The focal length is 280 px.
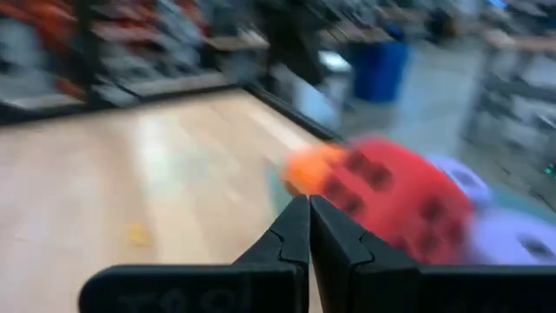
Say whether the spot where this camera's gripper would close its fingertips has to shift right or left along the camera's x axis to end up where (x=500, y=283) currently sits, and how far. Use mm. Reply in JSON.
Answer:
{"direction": "right", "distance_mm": 17}

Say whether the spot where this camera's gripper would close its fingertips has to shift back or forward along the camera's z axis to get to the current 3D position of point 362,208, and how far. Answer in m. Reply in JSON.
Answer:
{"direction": "forward", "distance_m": 0.066}

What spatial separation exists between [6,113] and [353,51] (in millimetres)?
3159

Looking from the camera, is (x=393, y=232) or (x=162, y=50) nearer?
(x=393, y=232)

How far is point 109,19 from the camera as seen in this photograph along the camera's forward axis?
5.879 feet

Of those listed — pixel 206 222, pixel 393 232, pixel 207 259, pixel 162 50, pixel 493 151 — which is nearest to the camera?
pixel 393 232

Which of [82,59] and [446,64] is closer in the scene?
[82,59]

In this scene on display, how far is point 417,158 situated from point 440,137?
2559mm

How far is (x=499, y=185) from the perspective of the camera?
6.078 feet

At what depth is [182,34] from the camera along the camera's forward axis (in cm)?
196.7

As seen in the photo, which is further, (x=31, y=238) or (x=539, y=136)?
(x=539, y=136)

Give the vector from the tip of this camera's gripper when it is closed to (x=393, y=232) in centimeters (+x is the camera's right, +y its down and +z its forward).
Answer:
(5.9, 2.7, 6.0)

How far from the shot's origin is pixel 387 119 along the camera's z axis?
2696 mm

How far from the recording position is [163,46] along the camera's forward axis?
1.997 meters

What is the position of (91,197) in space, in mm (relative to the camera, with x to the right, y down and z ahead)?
(-243, 52, 361)

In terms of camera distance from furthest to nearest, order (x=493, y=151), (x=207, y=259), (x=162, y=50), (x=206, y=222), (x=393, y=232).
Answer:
1. (x=493, y=151)
2. (x=162, y=50)
3. (x=206, y=222)
4. (x=207, y=259)
5. (x=393, y=232)

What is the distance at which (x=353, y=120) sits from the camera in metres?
2.661

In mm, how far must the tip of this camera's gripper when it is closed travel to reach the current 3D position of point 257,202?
254

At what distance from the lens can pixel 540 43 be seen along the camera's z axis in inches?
86.32

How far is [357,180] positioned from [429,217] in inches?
1.91

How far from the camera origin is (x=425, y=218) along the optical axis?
0.172 meters

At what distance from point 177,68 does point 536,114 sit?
2.873 metres

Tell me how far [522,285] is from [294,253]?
3.8 cm

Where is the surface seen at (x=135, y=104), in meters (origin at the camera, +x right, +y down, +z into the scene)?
(-0.334, -0.123, 0.651)

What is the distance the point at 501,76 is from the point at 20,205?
3.091 metres

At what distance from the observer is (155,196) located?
0.366m

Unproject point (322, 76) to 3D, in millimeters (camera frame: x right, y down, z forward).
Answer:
(46, -86, 298)
